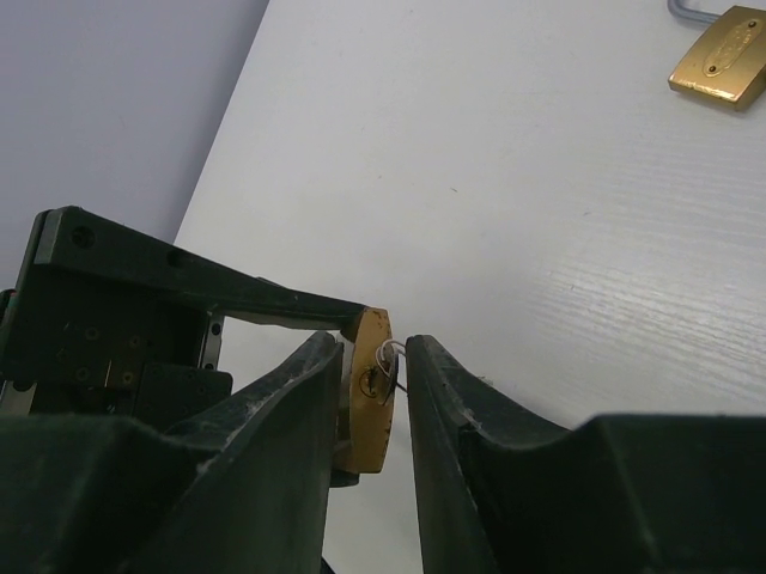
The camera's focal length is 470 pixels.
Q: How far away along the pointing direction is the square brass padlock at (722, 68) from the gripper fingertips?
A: roughly 15.8 cm
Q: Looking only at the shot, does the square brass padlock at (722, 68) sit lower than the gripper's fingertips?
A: no
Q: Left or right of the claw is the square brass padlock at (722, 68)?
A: right
